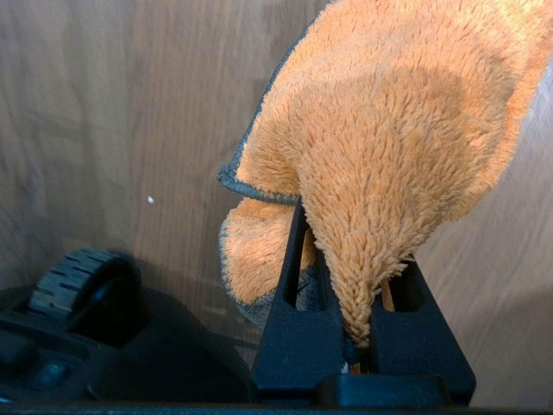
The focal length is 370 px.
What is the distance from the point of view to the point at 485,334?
0.462 m

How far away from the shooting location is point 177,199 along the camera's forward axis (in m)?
0.497

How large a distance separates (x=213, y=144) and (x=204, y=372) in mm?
305

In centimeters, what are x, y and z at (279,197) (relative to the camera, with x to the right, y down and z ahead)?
(0.1, -0.4, 13.5)

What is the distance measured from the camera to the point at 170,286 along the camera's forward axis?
558 mm

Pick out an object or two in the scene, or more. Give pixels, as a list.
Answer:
- cloth (396, 144)

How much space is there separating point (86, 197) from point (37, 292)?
14.0cm

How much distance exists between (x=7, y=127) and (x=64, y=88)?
0.114 metres

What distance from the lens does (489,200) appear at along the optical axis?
15.62 inches

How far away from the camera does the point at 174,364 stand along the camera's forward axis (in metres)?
0.463

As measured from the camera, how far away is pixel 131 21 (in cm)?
42.2

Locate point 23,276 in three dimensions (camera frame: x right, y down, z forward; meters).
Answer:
(-0.404, 0.110, 0.624)

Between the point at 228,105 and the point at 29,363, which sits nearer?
the point at 29,363

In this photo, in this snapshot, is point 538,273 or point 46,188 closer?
point 538,273

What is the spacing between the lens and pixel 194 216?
19.73 inches

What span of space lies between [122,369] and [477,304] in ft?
1.364

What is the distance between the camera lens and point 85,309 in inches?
17.65

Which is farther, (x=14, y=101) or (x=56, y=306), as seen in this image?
(x=14, y=101)
